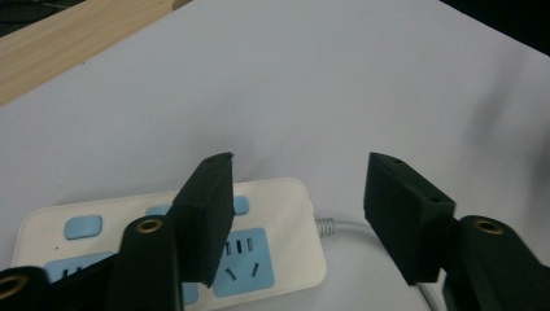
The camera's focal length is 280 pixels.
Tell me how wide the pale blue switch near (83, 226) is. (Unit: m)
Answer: 0.012 m.
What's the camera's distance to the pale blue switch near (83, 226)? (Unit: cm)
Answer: 15.8 cm.
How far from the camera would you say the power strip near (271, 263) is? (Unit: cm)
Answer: 16.6 cm.
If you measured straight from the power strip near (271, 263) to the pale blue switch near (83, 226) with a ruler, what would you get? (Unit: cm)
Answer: 10.9 cm.
